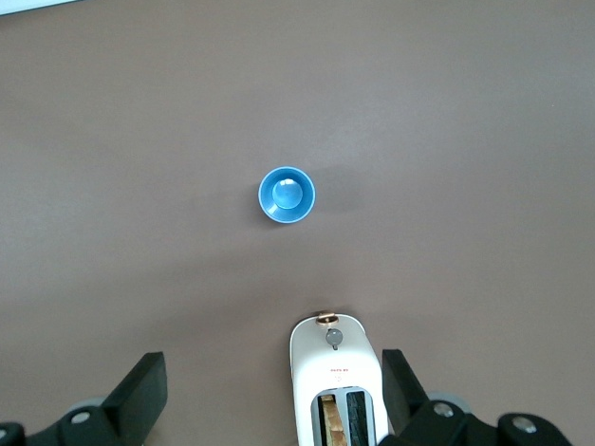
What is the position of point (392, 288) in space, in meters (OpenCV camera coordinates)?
(0.170, 0.119, 0.659)

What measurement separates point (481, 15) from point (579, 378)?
0.68 meters

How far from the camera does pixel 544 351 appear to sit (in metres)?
0.67

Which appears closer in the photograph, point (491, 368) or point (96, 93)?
point (96, 93)

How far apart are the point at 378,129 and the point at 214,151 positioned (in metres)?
0.28

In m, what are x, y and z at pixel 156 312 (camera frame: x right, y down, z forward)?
(-0.256, 0.163, 0.664)

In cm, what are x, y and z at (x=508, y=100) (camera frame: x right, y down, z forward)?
(36.0, -21.0, 62.1)

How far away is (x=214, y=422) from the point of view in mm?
689

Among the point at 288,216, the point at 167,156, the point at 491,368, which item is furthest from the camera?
the point at 491,368

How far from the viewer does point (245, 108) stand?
2.048 feet

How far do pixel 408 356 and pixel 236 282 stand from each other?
0.34 m

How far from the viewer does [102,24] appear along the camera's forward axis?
60.5 centimetres

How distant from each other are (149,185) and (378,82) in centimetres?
43.1

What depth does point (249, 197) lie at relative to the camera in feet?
2.10

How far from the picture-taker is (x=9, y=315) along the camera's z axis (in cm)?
66.5

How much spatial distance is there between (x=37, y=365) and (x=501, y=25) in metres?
1.02

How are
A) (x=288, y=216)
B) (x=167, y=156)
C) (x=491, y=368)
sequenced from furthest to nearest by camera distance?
1. (x=491, y=368)
2. (x=167, y=156)
3. (x=288, y=216)

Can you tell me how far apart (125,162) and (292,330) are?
417 millimetres

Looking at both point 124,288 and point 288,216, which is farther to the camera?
point 124,288

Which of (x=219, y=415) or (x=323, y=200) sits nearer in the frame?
(x=323, y=200)

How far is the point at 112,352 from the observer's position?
67.3cm

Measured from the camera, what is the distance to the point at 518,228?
0.65m

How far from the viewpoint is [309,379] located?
51.2cm
